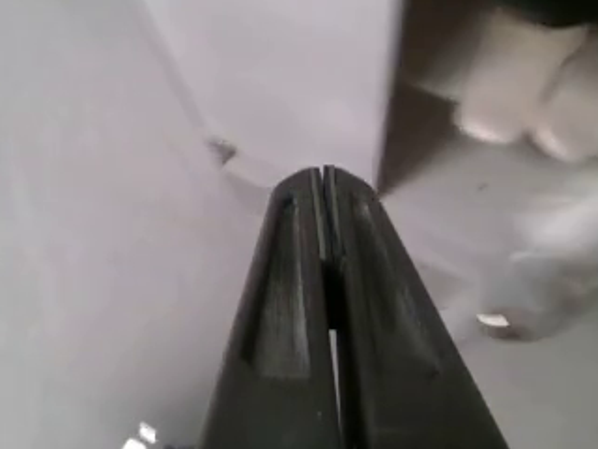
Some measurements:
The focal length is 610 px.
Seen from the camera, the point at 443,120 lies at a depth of 0.80 m.
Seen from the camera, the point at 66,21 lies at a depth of 1.09 m.
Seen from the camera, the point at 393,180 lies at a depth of 0.79 m.
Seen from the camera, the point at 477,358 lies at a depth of 0.87 m.
